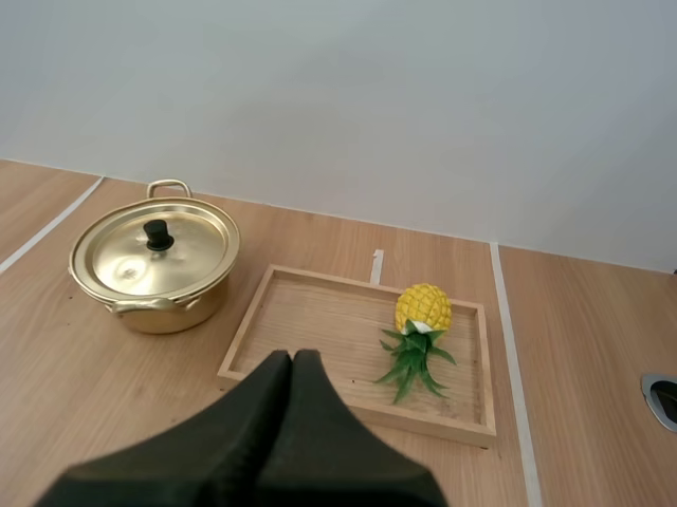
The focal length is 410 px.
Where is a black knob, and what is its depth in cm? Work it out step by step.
Location: (161, 240)
Endpoints: (156, 220), (161, 250)
Span in pixels = √((161 - 156)² + (250 - 220)²) = 30 px
Actual span ≈ 3.2 cm
Distance from the camera = focal length × actual span / span in pixels = 410 × 3.2 / 30 = 43.7 cm
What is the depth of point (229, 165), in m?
0.596
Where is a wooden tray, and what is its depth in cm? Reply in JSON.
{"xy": [334, 316], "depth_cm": 46.8}
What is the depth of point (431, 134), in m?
0.511
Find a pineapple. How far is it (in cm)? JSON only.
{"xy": [424, 306], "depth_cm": 41.3}
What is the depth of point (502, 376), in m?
0.435
